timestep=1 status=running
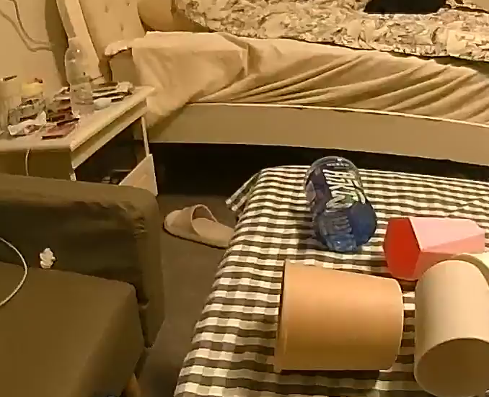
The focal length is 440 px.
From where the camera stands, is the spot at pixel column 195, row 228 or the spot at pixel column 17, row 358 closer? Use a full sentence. Of the two, the spot at pixel column 195, row 228 and the spot at pixel column 17, row 358, the one nearest the camera is the spot at pixel column 17, row 358.
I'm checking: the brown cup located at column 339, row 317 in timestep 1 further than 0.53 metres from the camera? No.
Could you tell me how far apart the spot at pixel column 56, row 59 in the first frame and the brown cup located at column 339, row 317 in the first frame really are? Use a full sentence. The distance separating the spot at pixel column 56, row 59 in the first frame and the brown cup located at column 339, row 317 in the first frame is roughly 1.475 metres.
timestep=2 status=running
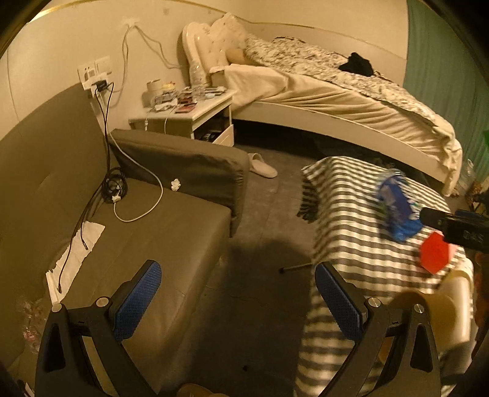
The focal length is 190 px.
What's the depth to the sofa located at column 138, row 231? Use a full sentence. Measured from the camera, the sofa located at column 138, row 231 is 0.489 metres away.
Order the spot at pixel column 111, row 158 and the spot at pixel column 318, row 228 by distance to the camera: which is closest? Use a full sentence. Between the spot at pixel column 111, row 158 and the spot at pixel column 318, row 228, the one more in the foreground is the spot at pixel column 318, row 228.
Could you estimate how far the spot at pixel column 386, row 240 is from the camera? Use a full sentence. The camera sees the spot at pixel column 386, row 240 at a depth of 0.217 metres.
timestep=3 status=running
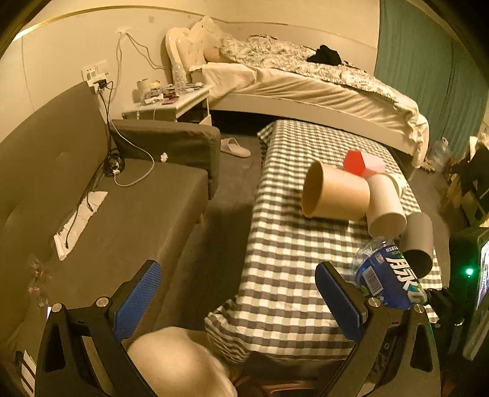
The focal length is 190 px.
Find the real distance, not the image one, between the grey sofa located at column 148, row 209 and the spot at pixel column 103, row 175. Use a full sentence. Between the grey sofa located at column 148, row 209 and the spot at pixel column 103, row 175, the distance is 0.353 metres.
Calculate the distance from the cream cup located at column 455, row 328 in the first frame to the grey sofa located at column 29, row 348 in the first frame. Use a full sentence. The distance separating the cream cup located at column 455, row 328 in the first frame and the grey sofa located at column 29, row 348 in the first frame is roughly 0.631 metres.
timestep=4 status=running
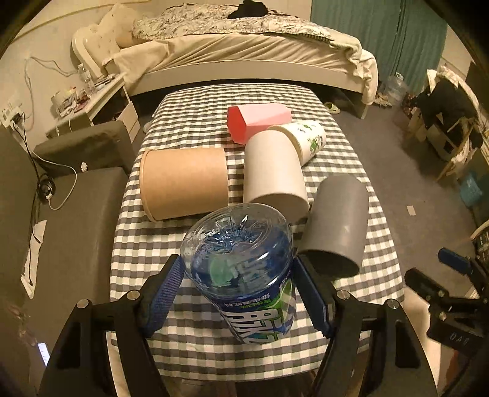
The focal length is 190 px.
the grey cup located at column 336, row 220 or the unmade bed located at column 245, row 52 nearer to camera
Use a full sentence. Between the grey cup located at column 336, row 220 and the unmade bed located at column 245, row 52, the lens is nearest to the grey cup.
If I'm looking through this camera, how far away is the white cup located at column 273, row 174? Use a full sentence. In this image, the depth of the white cup located at column 273, row 174 is roughly 0.180 metres.
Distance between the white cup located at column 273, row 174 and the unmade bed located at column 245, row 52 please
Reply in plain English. Straight-line distance, the white cup located at column 273, row 174 to the unmade bed located at column 245, row 52: 1.141 metres.
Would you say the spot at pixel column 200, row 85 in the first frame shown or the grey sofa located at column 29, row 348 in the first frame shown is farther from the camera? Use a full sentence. From the camera's viewpoint, the farther of the spot at pixel column 200, row 85 in the first frame shown and the grey sofa located at column 29, row 348 in the first frame shown is the spot at pixel column 200, row 85 in the first frame shown.
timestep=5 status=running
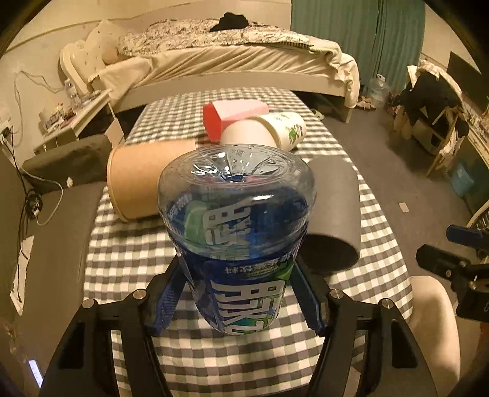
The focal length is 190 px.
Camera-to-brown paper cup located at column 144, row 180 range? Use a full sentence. From the look of it, the brown paper cup located at column 144, row 180 is 0.153 metres from the camera.
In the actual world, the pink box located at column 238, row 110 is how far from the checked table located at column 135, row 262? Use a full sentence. The Euclidean distance from the pink box located at column 238, row 110 to the checked table located at column 135, row 262 measures 0.241 metres.
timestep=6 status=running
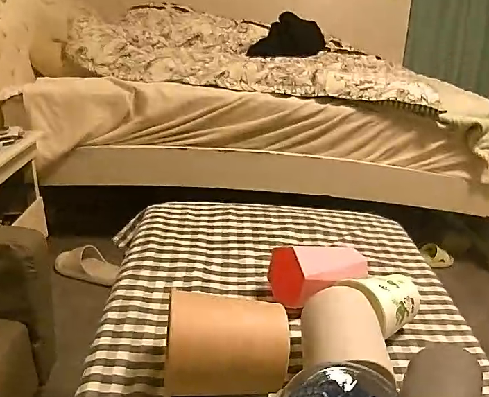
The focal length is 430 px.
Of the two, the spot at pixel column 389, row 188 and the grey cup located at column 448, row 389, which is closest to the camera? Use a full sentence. The spot at pixel column 389, row 188 and the grey cup located at column 448, row 389 differ in depth, and the closer of them is the grey cup located at column 448, row 389.
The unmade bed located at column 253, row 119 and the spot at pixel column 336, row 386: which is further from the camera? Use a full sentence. Comparing the unmade bed located at column 253, row 119 with the spot at pixel column 336, row 386, the object at greater depth is the unmade bed located at column 253, row 119.
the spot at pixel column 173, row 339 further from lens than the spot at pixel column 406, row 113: No.
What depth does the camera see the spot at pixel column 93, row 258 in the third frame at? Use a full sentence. The distance between the lens and the spot at pixel column 93, row 258 in the third frame is 0.437 metres.
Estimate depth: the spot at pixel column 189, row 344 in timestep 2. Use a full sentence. Seen from the camera, the spot at pixel column 189, row 344 in timestep 2 lies at a depth of 0.525 metres.
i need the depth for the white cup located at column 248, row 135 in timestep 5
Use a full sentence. In camera coordinates, the white cup located at column 248, row 135 in timestep 5 has a depth of 0.188 metres.
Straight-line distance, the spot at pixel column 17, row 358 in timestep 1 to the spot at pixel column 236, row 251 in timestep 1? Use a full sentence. Measured point to point, the spot at pixel column 17, row 358 in timestep 1 and the spot at pixel column 236, row 251 in timestep 1 are 0.424 metres apart.
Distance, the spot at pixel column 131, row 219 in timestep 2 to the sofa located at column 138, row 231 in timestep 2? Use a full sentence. The distance separating the spot at pixel column 131, row 219 in timestep 2 and the sofa located at column 138, row 231 in timestep 2 is roughly 0.057 metres.
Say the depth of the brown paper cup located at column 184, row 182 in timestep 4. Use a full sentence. The depth at the brown paper cup located at column 184, row 182 in timestep 4 is 0.175 metres.
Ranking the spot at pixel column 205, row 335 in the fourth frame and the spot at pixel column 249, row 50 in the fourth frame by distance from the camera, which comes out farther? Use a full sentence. As for the spot at pixel column 205, row 335 in the fourth frame and the spot at pixel column 249, row 50 in the fourth frame, the farther away is the spot at pixel column 249, row 50 in the fourth frame.
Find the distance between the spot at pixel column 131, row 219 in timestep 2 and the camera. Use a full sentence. The depth at the spot at pixel column 131, row 219 in timestep 2 is 0.515 metres.
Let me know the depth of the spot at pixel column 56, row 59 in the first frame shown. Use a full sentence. Seen from the camera, the spot at pixel column 56, row 59 in the first frame shown lies at a depth of 1.427 metres.
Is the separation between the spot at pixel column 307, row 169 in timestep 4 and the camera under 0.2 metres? No.
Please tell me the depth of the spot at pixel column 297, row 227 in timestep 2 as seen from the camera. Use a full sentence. From the lens, the spot at pixel column 297, row 227 in timestep 2 is about 0.866 metres away.
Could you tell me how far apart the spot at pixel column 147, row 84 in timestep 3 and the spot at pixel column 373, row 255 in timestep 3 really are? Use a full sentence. As the crow flies, the spot at pixel column 147, row 84 in timestep 3 to the spot at pixel column 373, row 255 in timestep 3 is 1.200 metres.
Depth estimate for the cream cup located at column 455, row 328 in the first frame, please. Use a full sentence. The z-distance from the camera to the cream cup located at column 455, row 328 in the first frame is 0.274 metres.
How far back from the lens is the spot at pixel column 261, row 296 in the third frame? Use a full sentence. The camera sees the spot at pixel column 261, row 296 in the third frame at a depth of 0.206 metres.
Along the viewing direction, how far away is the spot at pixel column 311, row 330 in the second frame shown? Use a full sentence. The spot at pixel column 311, row 330 in the second frame shown has a depth from the camera of 0.175 metres.
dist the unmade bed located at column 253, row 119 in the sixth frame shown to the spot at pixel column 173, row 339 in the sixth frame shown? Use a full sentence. In the real scene, the unmade bed located at column 253, row 119 in the sixth frame shown and the spot at pixel column 173, row 339 in the sixth frame shown are separated by 1.158 metres, point to point.
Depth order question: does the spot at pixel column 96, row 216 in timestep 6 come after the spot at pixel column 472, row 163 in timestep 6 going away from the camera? Yes.
